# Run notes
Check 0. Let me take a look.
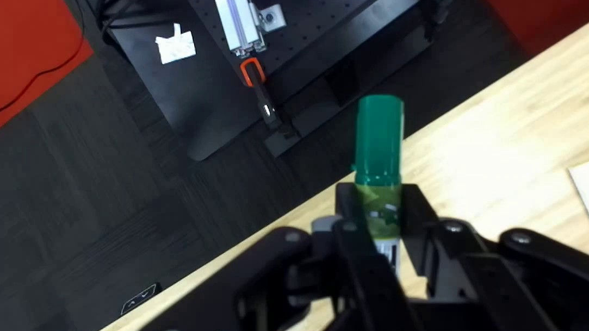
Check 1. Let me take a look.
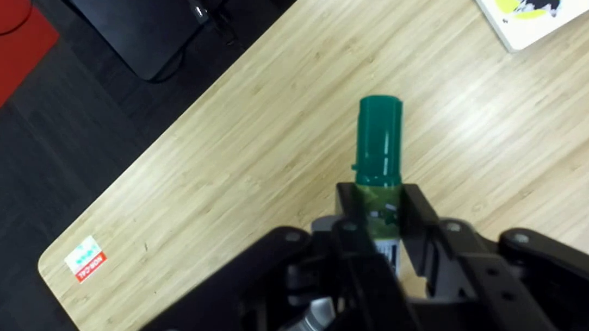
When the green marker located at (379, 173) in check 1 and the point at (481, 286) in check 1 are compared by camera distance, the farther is the green marker located at (379, 173) in check 1.
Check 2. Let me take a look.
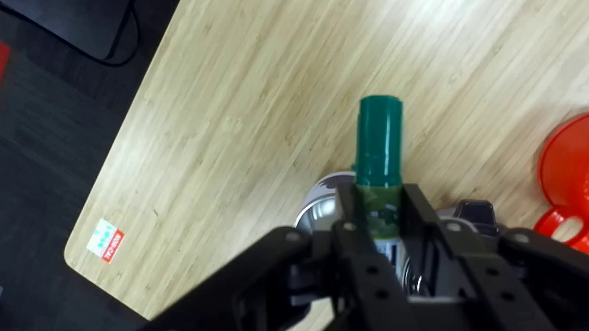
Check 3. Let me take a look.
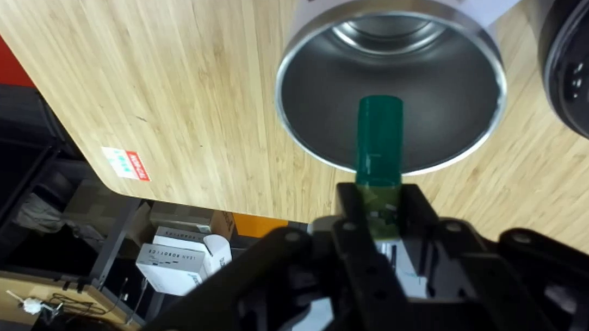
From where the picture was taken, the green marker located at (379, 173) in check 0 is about 15.6cm away.
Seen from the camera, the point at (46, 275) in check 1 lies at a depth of 50.9cm.
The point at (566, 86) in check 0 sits 36.9cm from the camera.
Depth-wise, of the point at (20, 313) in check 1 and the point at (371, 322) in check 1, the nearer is the point at (371, 322) in check 1.
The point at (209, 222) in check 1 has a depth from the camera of 45.3cm.
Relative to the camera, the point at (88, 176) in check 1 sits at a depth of 151.4cm.
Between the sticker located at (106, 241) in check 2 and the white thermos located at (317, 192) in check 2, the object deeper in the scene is the sticker.
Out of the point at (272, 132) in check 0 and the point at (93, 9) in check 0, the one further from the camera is the point at (272, 132) in check 0.
